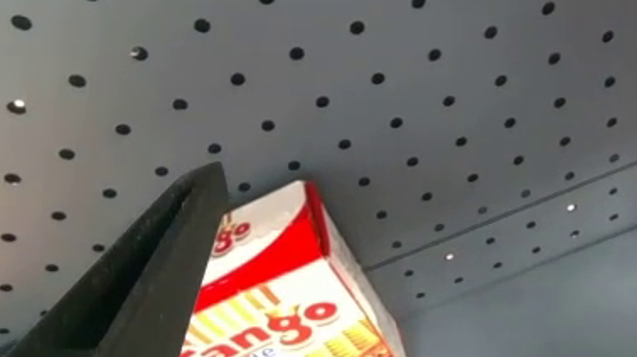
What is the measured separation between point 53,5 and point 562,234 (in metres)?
0.270

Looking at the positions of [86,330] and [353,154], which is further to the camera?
[353,154]

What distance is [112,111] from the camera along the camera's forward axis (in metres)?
0.223

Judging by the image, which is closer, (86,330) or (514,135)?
(86,330)

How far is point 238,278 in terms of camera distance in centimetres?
21.6

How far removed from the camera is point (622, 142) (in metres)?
0.275

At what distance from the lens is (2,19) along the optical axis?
196 mm

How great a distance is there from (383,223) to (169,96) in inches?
4.78

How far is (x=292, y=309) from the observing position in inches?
9.05

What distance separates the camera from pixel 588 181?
0.291 metres

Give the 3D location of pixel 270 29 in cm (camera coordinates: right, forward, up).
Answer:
(-1.6, 21.2, 5.4)

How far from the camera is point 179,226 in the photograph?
0.109 metres

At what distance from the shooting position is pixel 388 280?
315mm

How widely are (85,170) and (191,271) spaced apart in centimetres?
14.1

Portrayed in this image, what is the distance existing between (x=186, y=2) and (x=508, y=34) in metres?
0.125

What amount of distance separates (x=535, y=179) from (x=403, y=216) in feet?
0.237

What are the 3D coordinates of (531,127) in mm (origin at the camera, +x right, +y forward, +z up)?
(103, 260, 25)

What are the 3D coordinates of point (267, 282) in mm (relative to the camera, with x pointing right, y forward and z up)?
(-18, 214, -39)

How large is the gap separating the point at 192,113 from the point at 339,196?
0.079 meters

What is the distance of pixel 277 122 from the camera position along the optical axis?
23.8cm
